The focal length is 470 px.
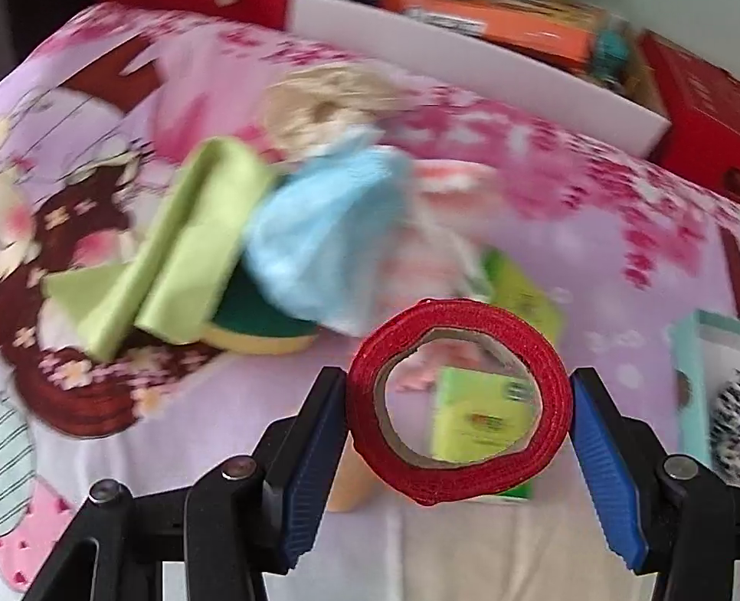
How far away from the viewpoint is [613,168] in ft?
1.22

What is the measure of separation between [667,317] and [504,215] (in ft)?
0.47

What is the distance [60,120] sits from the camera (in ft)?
0.91

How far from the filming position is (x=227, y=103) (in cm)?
32.9

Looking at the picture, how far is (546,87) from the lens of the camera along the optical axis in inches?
15.63

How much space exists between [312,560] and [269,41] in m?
0.41

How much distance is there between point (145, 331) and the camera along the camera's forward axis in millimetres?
228

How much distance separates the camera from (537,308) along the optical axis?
0.25 meters

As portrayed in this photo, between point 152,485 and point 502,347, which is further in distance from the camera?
point 152,485

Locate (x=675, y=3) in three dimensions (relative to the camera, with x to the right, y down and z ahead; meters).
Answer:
(0.445, -0.450, 0.494)

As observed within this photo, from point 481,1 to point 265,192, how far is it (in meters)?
0.38

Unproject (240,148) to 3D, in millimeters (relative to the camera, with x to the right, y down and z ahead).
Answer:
(-67, -73, 220)

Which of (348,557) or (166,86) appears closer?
(348,557)

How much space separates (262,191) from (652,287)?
27.8 centimetres

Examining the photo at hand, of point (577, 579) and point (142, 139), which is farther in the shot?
point (142, 139)

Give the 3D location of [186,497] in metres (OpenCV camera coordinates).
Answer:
(-0.032, 0.033, 0.071)

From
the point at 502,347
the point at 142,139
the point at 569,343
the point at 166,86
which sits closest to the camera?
the point at 502,347

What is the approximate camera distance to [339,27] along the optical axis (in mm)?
405

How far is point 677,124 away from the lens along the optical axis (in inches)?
16.84

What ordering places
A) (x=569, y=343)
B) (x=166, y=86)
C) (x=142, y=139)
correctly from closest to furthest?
(x=569, y=343)
(x=142, y=139)
(x=166, y=86)

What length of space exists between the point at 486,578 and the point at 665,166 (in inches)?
19.18

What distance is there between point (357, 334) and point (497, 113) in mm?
278

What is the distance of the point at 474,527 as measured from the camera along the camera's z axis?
20.4 cm
